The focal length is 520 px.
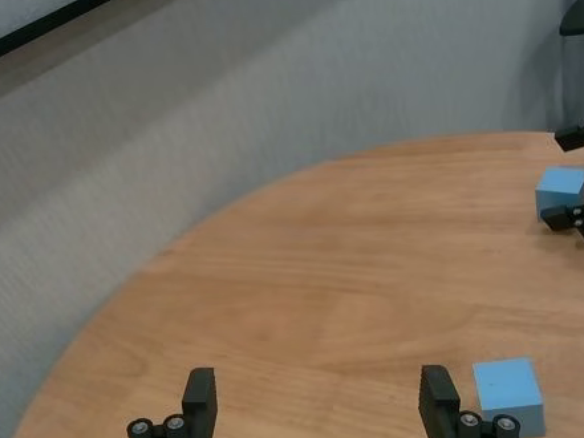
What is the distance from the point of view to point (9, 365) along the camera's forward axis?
467 mm

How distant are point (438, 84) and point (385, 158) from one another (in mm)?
421

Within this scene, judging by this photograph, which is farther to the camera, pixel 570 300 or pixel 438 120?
pixel 438 120

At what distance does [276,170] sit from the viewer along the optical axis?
0.668 metres

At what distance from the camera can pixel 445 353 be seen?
1.106 ft

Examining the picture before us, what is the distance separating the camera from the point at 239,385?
14.72 inches

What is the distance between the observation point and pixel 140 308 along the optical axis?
0.490 m

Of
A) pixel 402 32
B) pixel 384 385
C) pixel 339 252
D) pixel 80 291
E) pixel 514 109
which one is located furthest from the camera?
pixel 514 109

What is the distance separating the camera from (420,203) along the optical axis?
1.555 ft

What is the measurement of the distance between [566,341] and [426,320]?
0.288 ft

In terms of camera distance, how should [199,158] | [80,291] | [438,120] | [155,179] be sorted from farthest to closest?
[438,120] → [199,158] → [155,179] → [80,291]

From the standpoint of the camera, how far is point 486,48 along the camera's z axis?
3.302ft

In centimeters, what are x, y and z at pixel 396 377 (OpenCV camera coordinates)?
(6.8, 10.3, 33.5)

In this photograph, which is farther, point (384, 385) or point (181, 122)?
point (181, 122)

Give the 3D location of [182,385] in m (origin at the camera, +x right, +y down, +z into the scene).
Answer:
(-0.084, 0.128, 0.392)

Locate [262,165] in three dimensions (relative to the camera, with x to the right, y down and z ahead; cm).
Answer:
(-3.7, -6.6, 64.9)

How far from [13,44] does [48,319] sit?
246 millimetres

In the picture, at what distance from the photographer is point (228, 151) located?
2.000 feet

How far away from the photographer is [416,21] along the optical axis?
829 millimetres

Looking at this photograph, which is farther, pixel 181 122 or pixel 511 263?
pixel 181 122

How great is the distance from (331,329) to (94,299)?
0.262m

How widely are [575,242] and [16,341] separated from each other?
0.477 metres

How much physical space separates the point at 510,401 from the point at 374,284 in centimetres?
16.0
